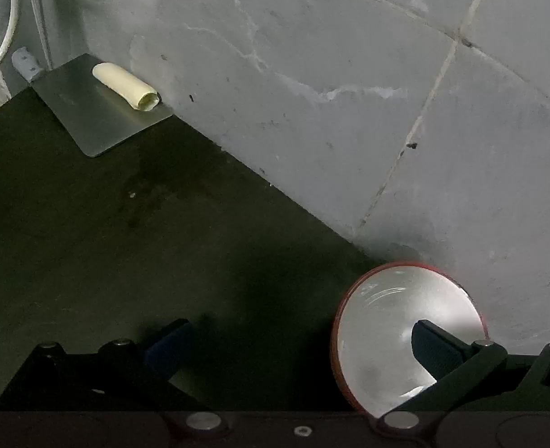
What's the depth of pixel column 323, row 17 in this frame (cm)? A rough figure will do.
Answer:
13 cm
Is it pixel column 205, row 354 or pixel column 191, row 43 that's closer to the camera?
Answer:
Pixel column 205, row 354
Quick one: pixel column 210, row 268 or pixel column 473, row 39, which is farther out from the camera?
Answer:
Pixel column 210, row 268
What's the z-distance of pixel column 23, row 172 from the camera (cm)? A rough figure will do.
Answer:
23 cm
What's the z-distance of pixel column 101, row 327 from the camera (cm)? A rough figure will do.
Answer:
17 cm
